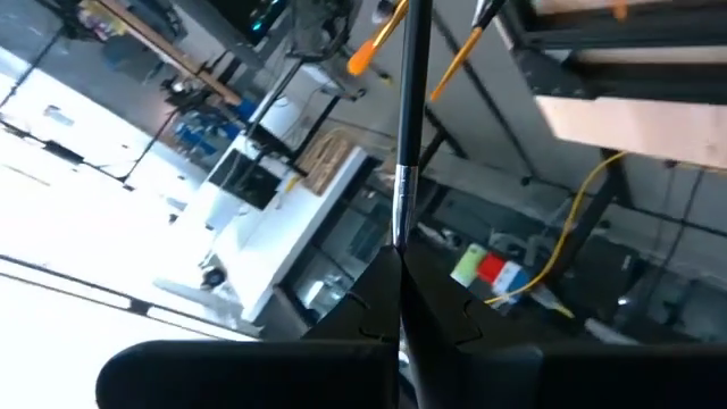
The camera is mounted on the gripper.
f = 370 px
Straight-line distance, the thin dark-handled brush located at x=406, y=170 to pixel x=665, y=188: eight feet.
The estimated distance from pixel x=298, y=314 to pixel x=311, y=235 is four feet.
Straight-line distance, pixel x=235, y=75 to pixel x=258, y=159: two feet.
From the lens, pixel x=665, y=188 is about six feet away.
